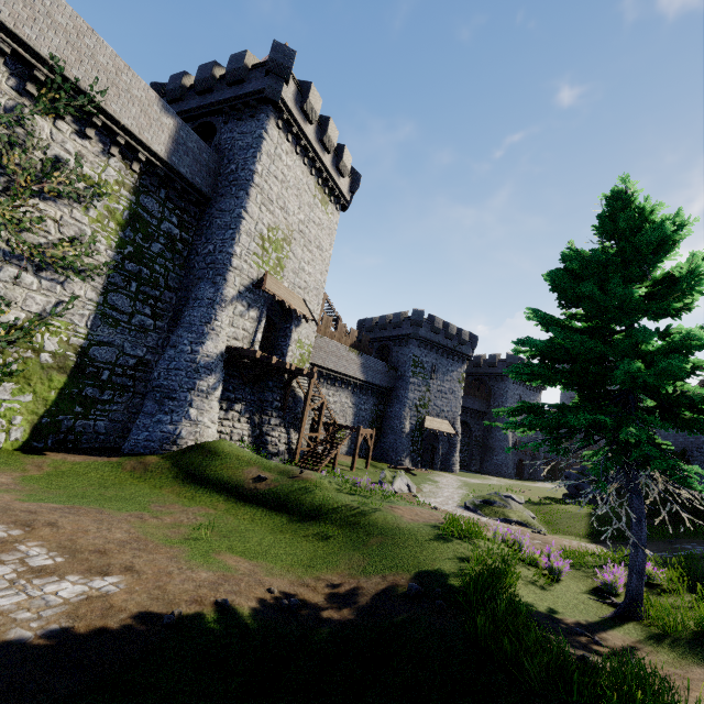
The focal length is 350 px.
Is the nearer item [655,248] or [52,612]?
[52,612]

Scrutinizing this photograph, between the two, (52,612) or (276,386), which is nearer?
(52,612)

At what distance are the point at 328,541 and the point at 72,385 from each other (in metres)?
12.6

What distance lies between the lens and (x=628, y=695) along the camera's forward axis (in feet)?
14.1

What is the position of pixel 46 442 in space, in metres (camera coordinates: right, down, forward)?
(-12.24, 3.64, 14.11)

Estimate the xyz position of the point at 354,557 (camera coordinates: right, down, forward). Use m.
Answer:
(0.07, 5.45, 9.34)

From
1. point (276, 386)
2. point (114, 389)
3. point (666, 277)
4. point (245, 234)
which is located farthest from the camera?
point (276, 386)

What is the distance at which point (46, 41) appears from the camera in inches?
497

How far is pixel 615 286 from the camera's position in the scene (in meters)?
7.77

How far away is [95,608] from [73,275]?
13.3 metres

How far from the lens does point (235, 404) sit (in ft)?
65.1

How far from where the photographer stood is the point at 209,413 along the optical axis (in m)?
17.0

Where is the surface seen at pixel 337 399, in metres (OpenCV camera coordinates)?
(-1.39, 4.47, 32.91)

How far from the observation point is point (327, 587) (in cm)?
775

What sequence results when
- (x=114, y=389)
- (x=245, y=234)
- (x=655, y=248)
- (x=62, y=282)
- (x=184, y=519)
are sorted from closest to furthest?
(x=655, y=248)
(x=184, y=519)
(x=62, y=282)
(x=114, y=389)
(x=245, y=234)

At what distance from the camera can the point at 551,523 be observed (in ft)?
64.3

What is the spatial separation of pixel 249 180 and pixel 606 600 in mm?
22102

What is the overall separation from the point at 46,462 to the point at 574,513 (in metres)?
26.9

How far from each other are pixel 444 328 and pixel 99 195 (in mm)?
34846

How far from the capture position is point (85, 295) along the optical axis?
14.9 metres

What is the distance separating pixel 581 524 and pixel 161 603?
833 inches

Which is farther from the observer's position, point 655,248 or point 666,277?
point 666,277

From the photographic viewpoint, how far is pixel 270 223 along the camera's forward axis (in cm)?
2070
